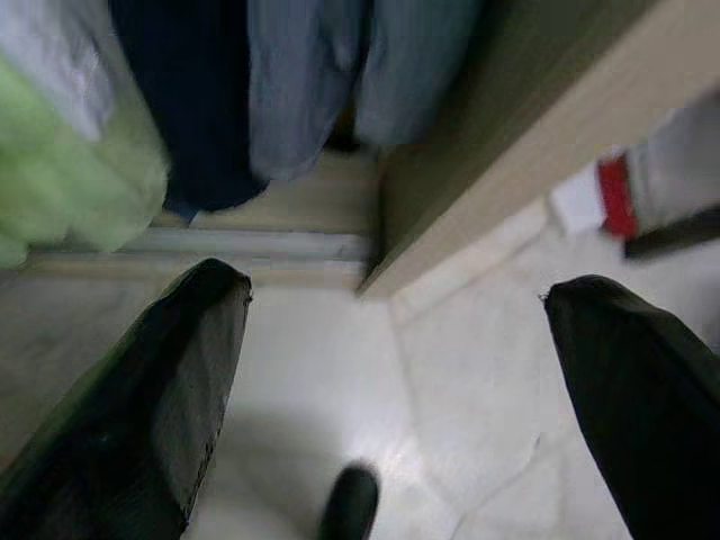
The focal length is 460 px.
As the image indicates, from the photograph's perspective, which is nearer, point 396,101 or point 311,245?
point 396,101

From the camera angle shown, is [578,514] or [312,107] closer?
[312,107]

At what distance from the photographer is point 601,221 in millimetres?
811

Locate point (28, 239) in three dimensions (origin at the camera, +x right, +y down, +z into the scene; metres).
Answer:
(-0.288, -0.024, 0.393)

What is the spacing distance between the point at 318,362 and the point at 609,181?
23.20 inches

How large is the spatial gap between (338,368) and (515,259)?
0.359 m

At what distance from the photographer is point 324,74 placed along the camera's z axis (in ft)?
0.917

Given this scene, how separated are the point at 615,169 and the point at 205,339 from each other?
88.5 cm

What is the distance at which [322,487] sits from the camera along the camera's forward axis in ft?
2.143

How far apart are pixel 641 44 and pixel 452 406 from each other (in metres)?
0.662

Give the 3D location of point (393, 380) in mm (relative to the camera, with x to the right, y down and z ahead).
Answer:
(51, 176, 703)

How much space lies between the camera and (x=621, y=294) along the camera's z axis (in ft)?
0.276

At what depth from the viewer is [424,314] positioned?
0.732 meters

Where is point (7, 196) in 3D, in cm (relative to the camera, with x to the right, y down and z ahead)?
(-26.3, -5.3, 33.7)

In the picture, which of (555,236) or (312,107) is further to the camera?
(555,236)

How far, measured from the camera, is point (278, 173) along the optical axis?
1.242ft

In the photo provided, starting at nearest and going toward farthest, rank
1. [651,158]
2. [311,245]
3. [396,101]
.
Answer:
[396,101] → [311,245] → [651,158]

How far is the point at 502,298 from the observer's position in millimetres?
767

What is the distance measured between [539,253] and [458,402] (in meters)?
0.299

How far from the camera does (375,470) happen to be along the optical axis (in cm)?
66.7

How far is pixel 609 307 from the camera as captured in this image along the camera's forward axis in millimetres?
80

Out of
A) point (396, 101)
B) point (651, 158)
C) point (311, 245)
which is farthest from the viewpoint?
point (651, 158)

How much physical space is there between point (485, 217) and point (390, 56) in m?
0.105
